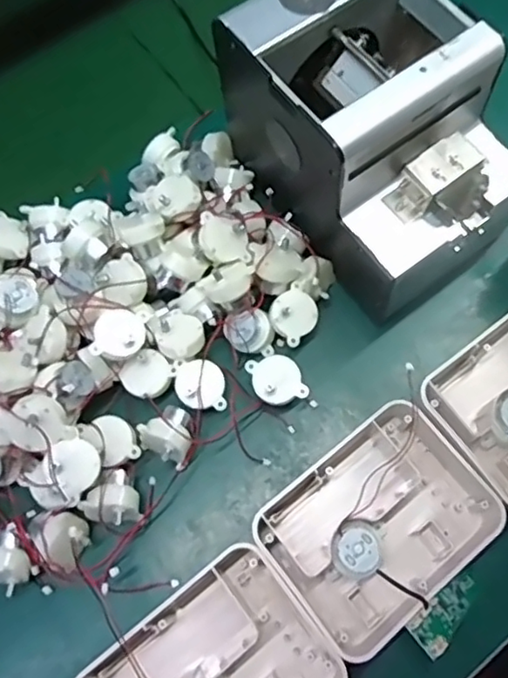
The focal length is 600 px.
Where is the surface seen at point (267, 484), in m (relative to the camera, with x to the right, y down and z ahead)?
(0.010, 0.096, 0.400)

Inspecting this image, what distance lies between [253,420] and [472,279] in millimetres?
194

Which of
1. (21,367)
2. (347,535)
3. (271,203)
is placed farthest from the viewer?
(271,203)

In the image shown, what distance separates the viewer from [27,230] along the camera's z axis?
0.46m

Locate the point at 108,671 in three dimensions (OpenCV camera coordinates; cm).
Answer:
(-8.3, 19.1, 35.6)

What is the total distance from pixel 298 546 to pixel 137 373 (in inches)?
6.10

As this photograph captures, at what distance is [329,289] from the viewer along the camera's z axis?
1.411 feet

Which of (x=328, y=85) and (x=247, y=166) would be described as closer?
(x=328, y=85)

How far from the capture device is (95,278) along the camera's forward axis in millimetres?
415

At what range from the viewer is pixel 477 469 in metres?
0.35

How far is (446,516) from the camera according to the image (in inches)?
14.76

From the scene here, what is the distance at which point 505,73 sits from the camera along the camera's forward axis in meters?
0.55

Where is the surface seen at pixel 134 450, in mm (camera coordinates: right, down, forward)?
(-76, 71, 393)

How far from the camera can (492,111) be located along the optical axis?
548mm

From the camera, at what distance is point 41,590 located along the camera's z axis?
38.6 cm

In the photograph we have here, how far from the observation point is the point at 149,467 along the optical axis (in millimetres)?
411

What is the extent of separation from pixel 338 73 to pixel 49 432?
278 millimetres

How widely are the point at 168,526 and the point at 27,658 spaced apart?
0.371 ft

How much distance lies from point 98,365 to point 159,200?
12.0 cm

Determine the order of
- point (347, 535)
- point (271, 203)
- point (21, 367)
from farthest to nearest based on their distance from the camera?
point (271, 203)
point (21, 367)
point (347, 535)

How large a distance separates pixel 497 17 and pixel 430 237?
0.32m

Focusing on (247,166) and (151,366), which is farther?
(247,166)
